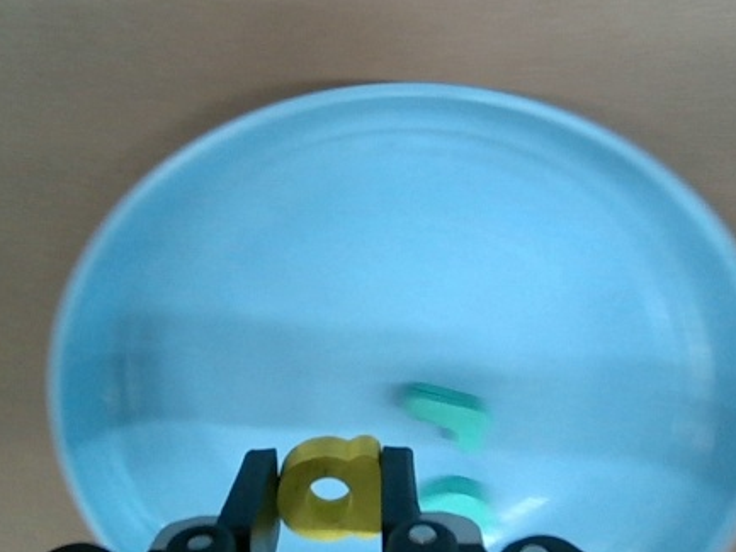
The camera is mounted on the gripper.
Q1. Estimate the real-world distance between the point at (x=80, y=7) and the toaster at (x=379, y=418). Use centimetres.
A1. toaster not visible

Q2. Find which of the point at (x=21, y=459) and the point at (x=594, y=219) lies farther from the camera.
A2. the point at (x=21, y=459)

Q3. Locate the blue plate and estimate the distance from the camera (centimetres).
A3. (x=332, y=250), 18.4 centimeters

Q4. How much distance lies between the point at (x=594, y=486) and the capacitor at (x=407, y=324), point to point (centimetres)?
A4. no capacitor in view

